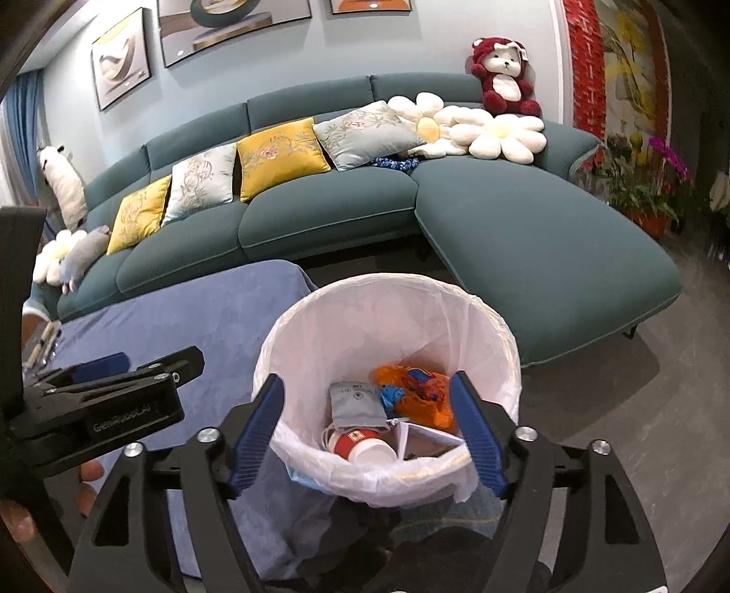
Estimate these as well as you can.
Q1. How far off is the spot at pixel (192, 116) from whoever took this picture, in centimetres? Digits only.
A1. 119

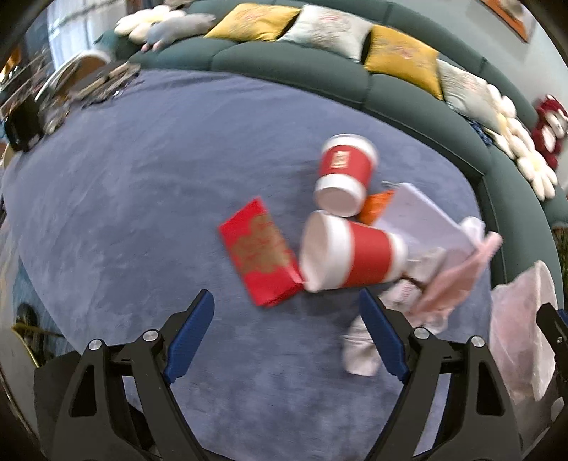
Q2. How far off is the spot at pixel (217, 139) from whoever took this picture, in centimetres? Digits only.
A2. 29

